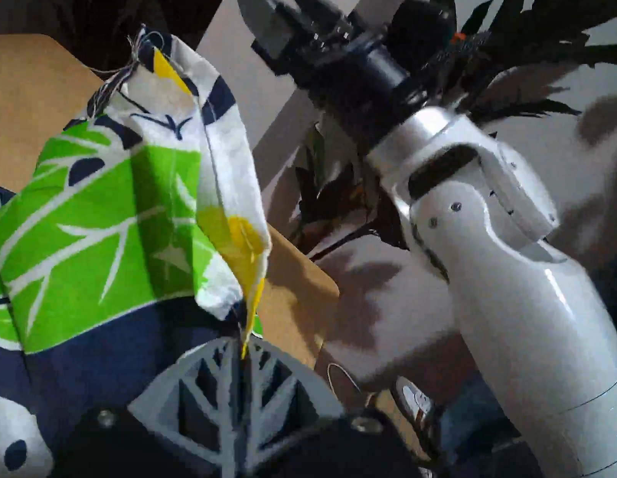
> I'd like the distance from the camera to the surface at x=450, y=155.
11.1 inches
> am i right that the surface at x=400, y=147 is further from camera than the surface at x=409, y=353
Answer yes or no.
no
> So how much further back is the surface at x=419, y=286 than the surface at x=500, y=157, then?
44.9 inches
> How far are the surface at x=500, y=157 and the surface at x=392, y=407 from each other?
31.2 inches
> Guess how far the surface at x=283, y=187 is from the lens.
54.7 inches
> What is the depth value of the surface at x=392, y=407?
35.6 inches
